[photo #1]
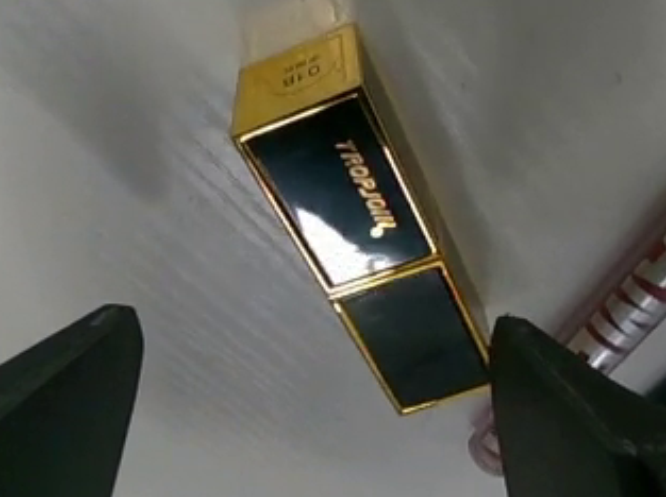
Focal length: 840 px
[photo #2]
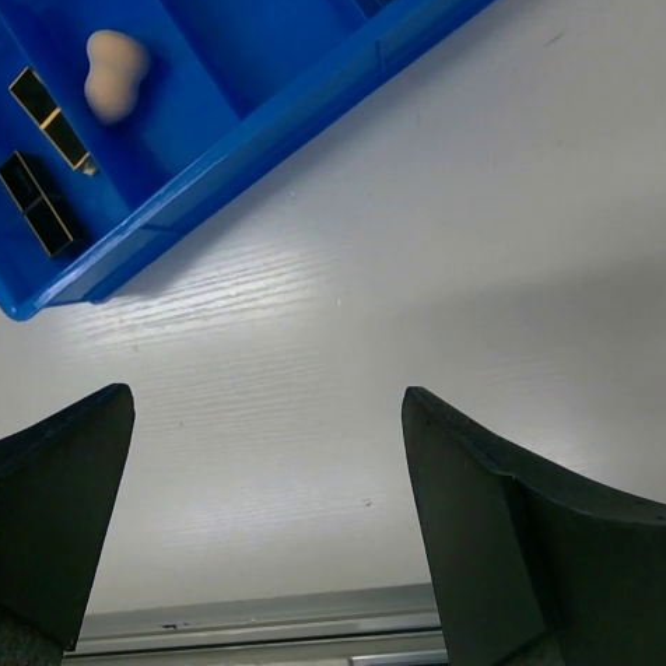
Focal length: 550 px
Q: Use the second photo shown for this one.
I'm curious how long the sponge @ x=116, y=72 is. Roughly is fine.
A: It's 5 centimeters long.
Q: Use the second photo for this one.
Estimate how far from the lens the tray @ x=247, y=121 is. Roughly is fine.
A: About 27 centimeters from the camera.
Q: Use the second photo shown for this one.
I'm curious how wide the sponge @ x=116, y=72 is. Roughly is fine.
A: It's about 3 centimeters across.
